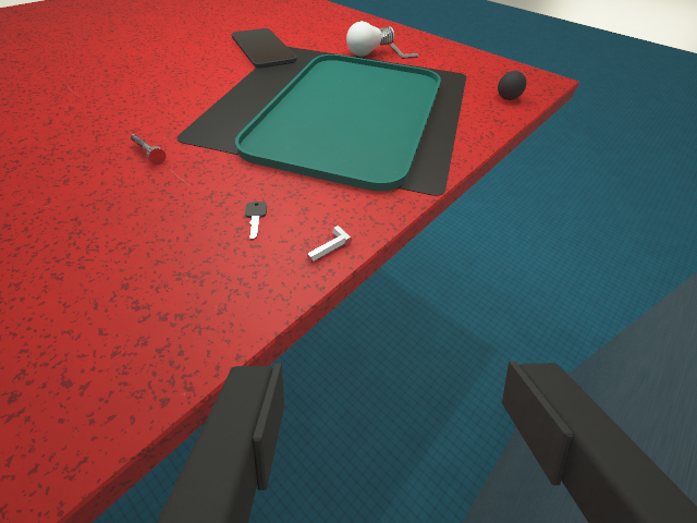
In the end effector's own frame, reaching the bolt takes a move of 22 cm to the left, 5 cm up and 32 cm forward.
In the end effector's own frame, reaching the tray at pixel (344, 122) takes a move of 1 cm to the left, 9 cm up and 41 cm forward.
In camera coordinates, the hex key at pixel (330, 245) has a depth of 32 cm.
